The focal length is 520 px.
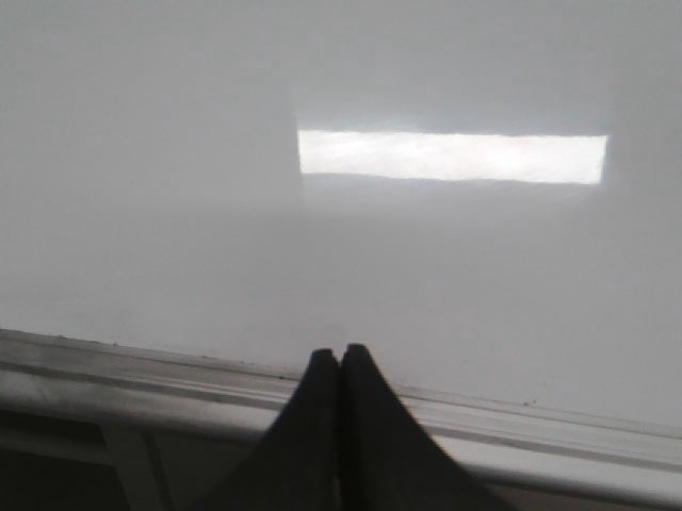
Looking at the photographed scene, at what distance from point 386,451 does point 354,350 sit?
4.1 centimetres

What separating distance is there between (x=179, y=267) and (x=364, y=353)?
0.122 m

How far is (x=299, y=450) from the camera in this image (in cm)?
7.5

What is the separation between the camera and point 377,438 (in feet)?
0.256

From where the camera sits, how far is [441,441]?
0.164 m

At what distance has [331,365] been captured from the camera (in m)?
0.103

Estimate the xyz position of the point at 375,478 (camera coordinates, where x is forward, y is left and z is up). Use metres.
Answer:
(0.068, -0.004, -0.030)

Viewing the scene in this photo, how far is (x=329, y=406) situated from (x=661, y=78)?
20.6cm

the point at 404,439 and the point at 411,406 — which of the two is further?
the point at 411,406

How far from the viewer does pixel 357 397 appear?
0.296 ft

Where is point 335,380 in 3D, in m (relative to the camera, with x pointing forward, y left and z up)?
(0.097, 0.002, -0.025)

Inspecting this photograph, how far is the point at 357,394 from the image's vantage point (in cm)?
9.1

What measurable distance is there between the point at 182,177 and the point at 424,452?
17.8 centimetres

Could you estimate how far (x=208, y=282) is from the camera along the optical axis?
20.6 cm

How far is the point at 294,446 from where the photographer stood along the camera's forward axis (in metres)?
0.076

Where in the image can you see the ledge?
(161, 373)
